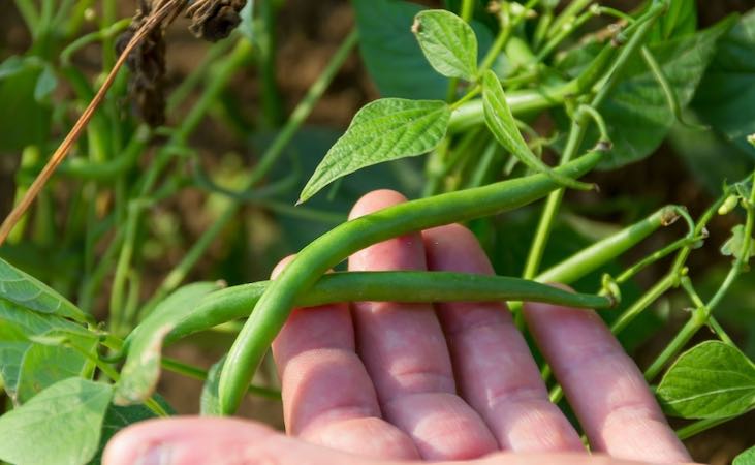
Question: Report the longest visible dimension of the curved green bean @ (x=370, y=291).
Answer: Roughly 12.7 centimeters.

Question: Actual length of the green leaf @ (x=382, y=137), please.
Answer: I make the green leaf @ (x=382, y=137) about 4.4 centimeters.

